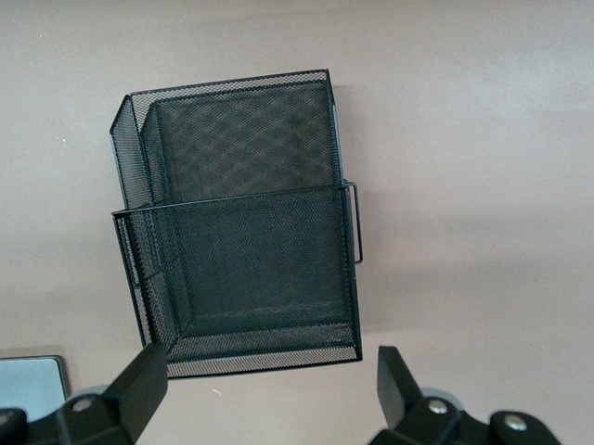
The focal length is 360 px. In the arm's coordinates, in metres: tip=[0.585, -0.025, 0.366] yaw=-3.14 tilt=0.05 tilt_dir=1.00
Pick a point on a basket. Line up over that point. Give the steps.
Basket: at (236, 235)
Where the gripper would land: (295, 226)
Offset right in the image ≈ -0.086 m
Offset up in the image ≈ -0.013 m
Image right, in the arm's axes = (cos(yaw), sin(yaw)) = (cos(-3.14), sin(-3.14)) = (-1.000, -0.002)
Image up, in the arm's axes = (-sin(yaw), cos(yaw)) = (0.002, -1.000)
Move = offset right × image right + offset up × image up = -0.086 × (-1.000, -0.002) + (-0.013) × (0.002, -1.000) = (0.086, 0.013) m
New position = tip + move = (0.585, -0.025) + (0.086, 0.013) = (0.671, -0.012) m
Length of the move = √(0.086² + 0.013²) = 0.087 m
Lined up already (within 0.02 m)? 0.087 ≥ 0.02, so no
